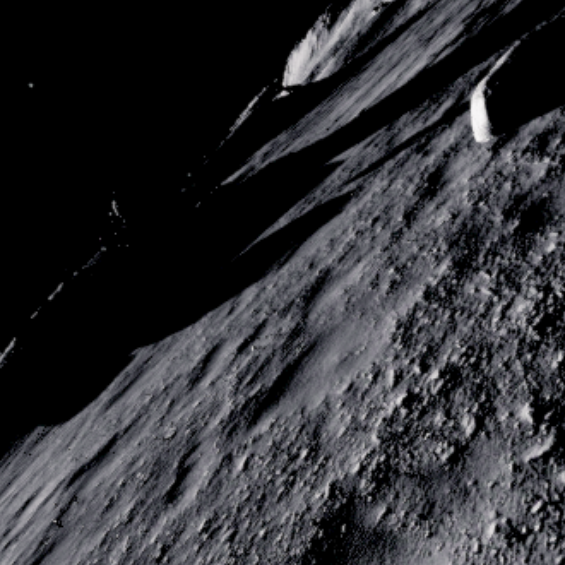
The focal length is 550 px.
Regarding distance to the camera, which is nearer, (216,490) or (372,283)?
(216,490)

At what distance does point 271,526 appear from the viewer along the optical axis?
406cm

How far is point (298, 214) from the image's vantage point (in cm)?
1186

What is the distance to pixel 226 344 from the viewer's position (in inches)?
323

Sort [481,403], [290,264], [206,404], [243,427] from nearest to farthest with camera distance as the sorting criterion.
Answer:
1. [481,403]
2. [243,427]
3. [206,404]
4. [290,264]

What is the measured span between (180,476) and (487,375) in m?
3.49

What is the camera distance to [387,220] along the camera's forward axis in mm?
7262

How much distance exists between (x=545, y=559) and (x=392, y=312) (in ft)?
9.11

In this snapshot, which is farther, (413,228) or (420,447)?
(413,228)

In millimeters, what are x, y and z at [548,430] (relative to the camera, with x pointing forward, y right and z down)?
(2938, 1314, 698)

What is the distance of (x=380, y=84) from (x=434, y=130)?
13.3 meters

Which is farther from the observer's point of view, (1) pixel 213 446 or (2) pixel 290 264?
(2) pixel 290 264

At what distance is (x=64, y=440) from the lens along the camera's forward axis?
36.9 ft

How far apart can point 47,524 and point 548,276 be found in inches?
280

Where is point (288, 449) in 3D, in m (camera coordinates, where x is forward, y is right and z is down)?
(4.67, 0.04, 1.28)

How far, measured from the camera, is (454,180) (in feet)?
21.7

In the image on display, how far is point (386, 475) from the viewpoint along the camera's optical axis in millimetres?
3578

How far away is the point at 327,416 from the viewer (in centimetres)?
459

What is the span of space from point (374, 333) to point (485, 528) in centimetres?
241

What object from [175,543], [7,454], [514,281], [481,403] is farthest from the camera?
[7,454]

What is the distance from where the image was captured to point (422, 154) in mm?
8562

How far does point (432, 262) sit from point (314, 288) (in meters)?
2.24

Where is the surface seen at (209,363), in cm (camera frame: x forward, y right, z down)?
(810, -106, 109)
